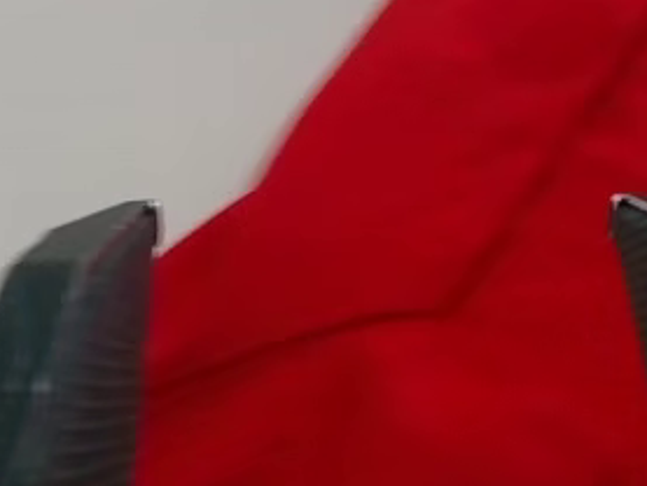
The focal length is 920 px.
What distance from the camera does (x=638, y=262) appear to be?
0.095m

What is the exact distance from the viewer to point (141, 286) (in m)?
0.092

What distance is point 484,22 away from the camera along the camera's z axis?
0.251 meters

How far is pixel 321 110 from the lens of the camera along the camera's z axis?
23.5 cm

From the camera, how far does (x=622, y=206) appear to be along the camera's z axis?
0.321 feet

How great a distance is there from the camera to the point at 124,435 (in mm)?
82

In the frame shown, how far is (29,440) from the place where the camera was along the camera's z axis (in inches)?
2.39

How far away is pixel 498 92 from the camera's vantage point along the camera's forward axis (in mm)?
233
